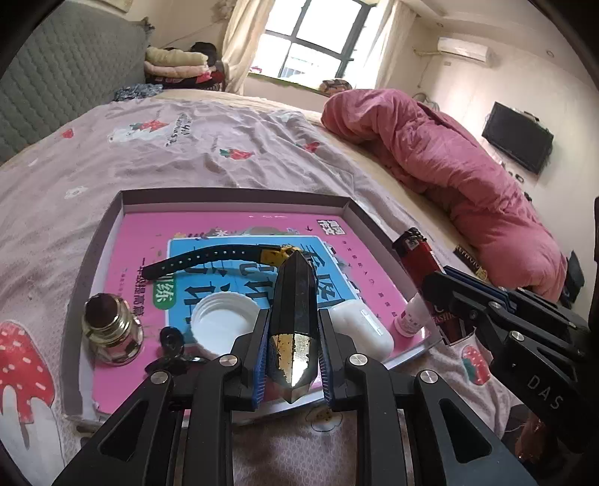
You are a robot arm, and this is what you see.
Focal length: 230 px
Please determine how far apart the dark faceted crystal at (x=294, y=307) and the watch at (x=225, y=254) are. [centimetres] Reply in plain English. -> The distance separating the dark faceted crystal at (x=294, y=307) and the watch at (x=225, y=254) is roughly 10.1 centimetres.
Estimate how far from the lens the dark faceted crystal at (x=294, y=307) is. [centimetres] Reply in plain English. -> The estimated depth of the dark faceted crystal at (x=294, y=307) from the camera is 11.0 centimetres.
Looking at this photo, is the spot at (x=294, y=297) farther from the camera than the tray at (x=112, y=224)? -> No
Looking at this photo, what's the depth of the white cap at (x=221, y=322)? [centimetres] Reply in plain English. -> Along the camera's viewing axis, the white cap at (x=221, y=322) is 14.5 centimetres out.
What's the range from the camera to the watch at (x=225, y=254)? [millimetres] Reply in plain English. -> The watch at (x=225, y=254) sits 188 millimetres from the camera.
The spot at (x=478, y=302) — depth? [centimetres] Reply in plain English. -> The camera sees the spot at (x=478, y=302) at a depth of 9.2 centimetres.
